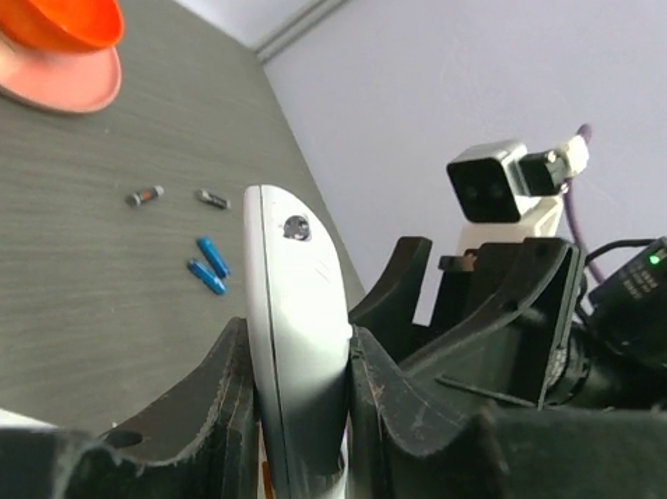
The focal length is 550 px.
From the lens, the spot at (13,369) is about 29.3 cm away.
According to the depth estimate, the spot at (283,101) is 91.2 cm from the camera.
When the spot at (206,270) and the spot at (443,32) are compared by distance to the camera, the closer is the spot at (206,270).
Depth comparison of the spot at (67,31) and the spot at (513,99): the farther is the spot at (513,99).
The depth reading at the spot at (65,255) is 36.3 cm.
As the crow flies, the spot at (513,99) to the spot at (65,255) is 62.5 cm.
